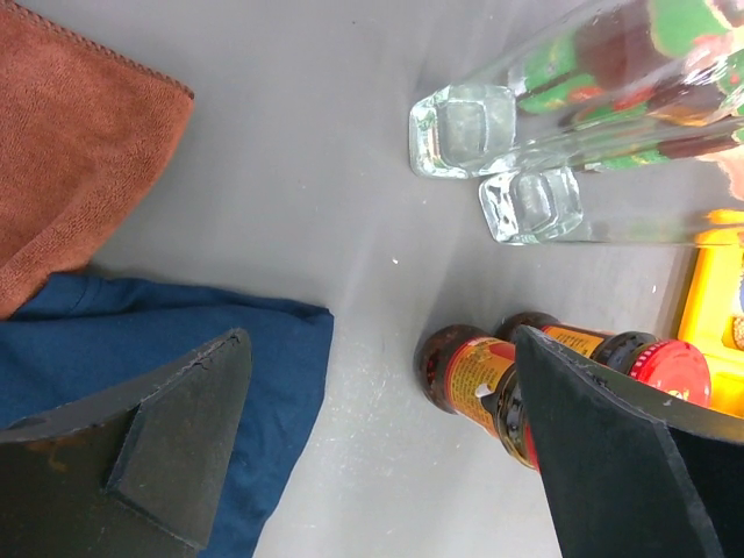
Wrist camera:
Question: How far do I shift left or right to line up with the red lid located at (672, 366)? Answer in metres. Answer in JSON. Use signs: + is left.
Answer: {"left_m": -0.163}

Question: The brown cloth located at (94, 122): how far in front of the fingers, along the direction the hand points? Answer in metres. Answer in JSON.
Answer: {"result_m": 0.134}

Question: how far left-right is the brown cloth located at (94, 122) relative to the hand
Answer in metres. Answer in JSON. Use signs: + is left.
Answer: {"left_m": 0.153}

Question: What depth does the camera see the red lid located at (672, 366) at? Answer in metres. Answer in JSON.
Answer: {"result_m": 0.252}

